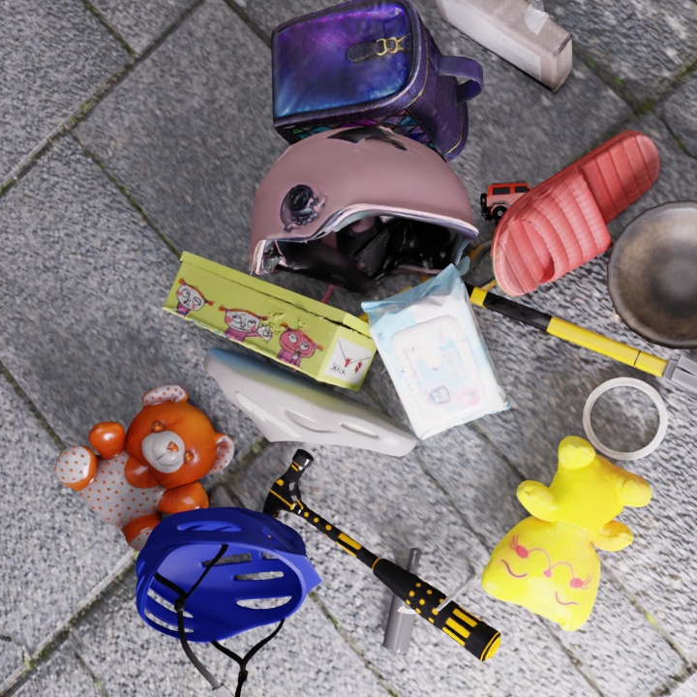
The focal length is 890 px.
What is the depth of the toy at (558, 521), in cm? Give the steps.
Edge pixels: (588, 441), (507, 602)
Actual size across the view ~ 19.5 cm
Apparent size = sqrt((588 - 507)**2 + (602 - 441)**2) = 180 px
Distance from the camera = focal length * actual size / apparent size = 890 * 19.5 / 180 = 96.4 cm
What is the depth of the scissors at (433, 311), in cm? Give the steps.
Edge pixels: (485, 242), (485, 401)
Actual size across the view ~ 18.7 cm
Apparent size = 401 - 242 = 159 px
Distance from the camera = focal length * actual size / apparent size = 890 * 18.7 / 159 = 104.7 cm
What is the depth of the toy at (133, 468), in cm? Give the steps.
Edge pixels: (98, 515), (203, 412)
Actual size across the view ~ 17.2 cm
Apparent size = sqrt((203 - 98)**2 + (515 - 412)**2) = 147 px
Distance from the camera = focal length * actual size / apparent size = 890 * 17.2 / 147 = 104.1 cm
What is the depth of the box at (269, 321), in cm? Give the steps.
Edge pixels: (172, 283), (372, 361)
Actual size across the view ~ 24.4 cm
Apparent size = sqrt((372 - 172)**2 + (361 - 283)**2) = 215 px
Distance from the camera = focal length * actual size / apparent size = 890 * 24.4 / 215 = 101.0 cm
